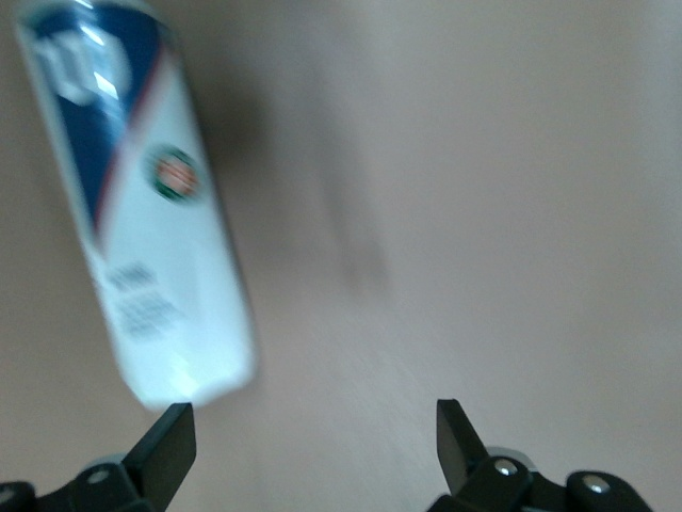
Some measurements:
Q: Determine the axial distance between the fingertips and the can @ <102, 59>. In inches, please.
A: Close to 1.3 in.
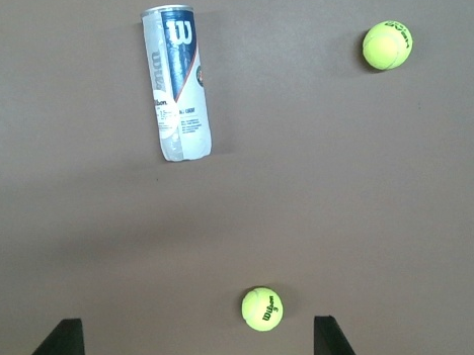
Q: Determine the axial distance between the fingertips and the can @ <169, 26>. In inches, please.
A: Close to 14.8 in.
